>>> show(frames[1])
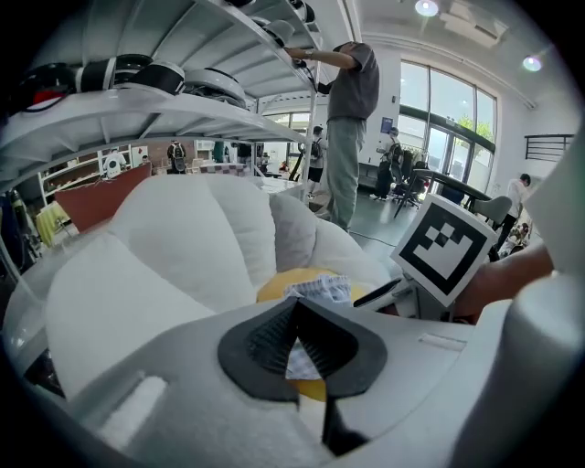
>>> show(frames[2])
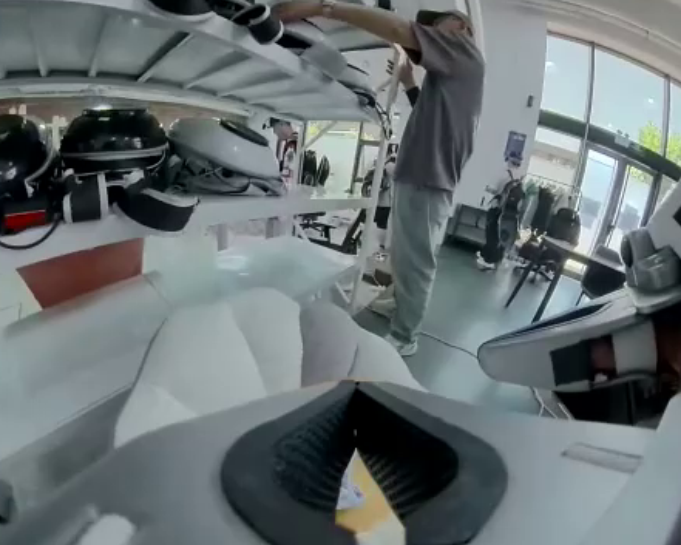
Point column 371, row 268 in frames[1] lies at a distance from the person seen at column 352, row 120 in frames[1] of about 0.74 metres.
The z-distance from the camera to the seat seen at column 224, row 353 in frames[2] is 0.49 metres.
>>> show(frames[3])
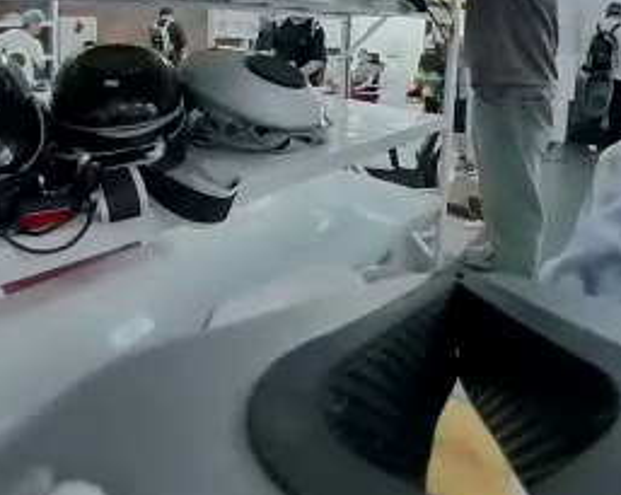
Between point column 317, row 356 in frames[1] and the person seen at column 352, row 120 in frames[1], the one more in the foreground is point column 317, row 356 in frames[1].
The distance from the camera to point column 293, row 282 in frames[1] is 0.42 metres.
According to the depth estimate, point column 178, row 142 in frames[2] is 0.56 metres from the camera.
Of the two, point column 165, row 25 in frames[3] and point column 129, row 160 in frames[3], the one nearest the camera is point column 129, row 160 in frames[3].
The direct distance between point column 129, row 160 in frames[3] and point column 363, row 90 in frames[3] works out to 4.24 metres.
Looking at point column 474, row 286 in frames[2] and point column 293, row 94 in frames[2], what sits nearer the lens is point column 293, row 94 in frames[2].
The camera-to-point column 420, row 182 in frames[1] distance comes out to 2.28 metres.
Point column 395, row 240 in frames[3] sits 1.28 metres from the camera.
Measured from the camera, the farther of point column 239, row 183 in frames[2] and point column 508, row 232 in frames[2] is point column 508, row 232 in frames[2].
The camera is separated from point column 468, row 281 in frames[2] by 2.36 metres.
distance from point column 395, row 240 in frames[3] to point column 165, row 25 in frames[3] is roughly 4.80 metres
